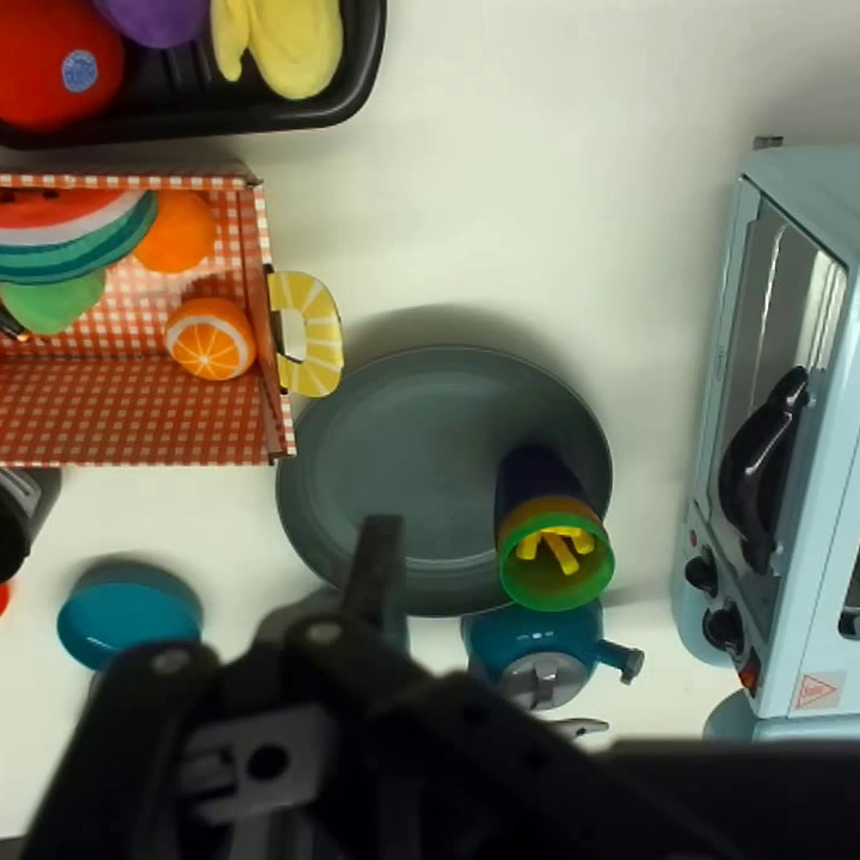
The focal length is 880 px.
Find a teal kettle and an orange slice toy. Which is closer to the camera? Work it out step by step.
Teal kettle: pixel (534, 645), depth: about 68.3 cm
Orange slice toy: pixel (212, 339), depth: about 55.7 cm
Comparison: 55.7 < 68.3
Closer to the camera: orange slice toy
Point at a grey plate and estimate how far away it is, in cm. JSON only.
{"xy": [415, 442], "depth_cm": 65.5}
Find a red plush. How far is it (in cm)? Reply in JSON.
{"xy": [35, 59], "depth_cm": 44.4}
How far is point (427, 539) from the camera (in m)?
0.704
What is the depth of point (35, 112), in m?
0.468
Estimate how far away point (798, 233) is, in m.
0.456
